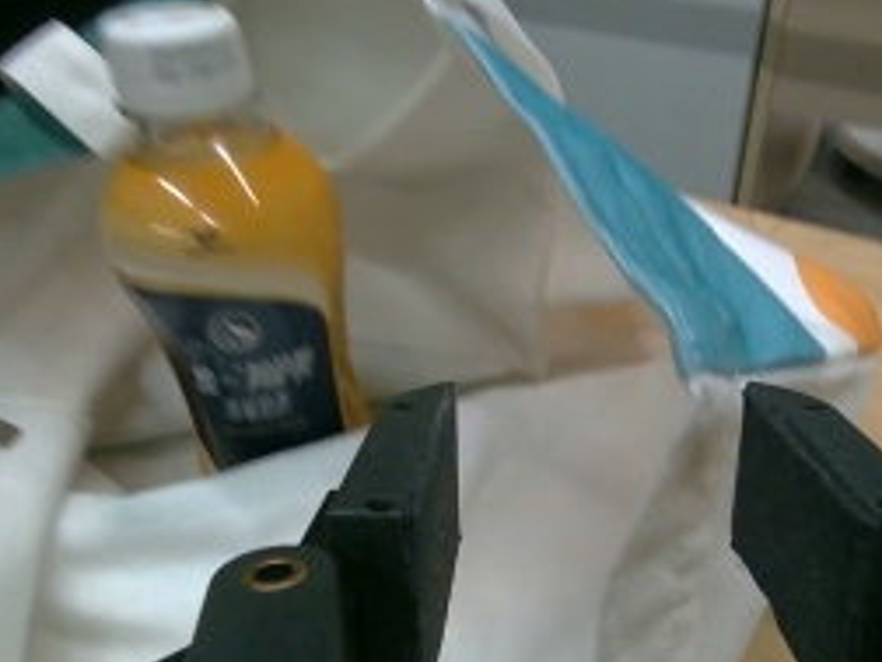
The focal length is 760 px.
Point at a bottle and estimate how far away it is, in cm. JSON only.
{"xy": [218, 211], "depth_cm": 18.5}
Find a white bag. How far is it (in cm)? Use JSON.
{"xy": [19, 562], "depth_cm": 20.2}
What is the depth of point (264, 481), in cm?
21.4
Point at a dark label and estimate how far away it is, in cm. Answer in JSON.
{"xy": [250, 345], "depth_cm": 20.9}
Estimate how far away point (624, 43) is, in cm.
137.4
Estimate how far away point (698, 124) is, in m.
1.385
